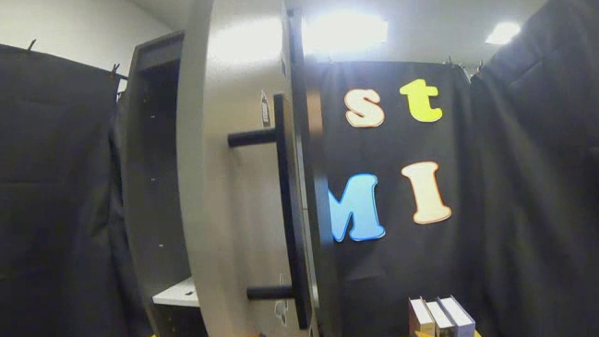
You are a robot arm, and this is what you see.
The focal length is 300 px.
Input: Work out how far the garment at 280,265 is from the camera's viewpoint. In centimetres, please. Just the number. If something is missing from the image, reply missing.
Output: missing
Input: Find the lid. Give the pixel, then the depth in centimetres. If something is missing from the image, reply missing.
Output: missing
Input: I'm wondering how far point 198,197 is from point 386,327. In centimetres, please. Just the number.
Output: 117
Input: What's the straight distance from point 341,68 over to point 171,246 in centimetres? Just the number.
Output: 125
